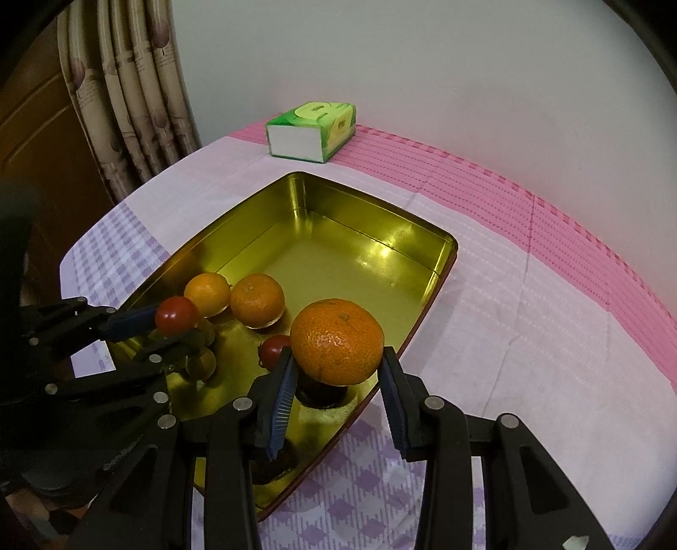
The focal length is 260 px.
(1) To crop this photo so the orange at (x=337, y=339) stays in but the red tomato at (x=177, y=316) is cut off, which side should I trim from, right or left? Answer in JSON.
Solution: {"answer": "left"}
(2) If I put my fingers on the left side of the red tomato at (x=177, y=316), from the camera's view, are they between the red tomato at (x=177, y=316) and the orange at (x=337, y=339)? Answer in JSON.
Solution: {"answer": "no"}
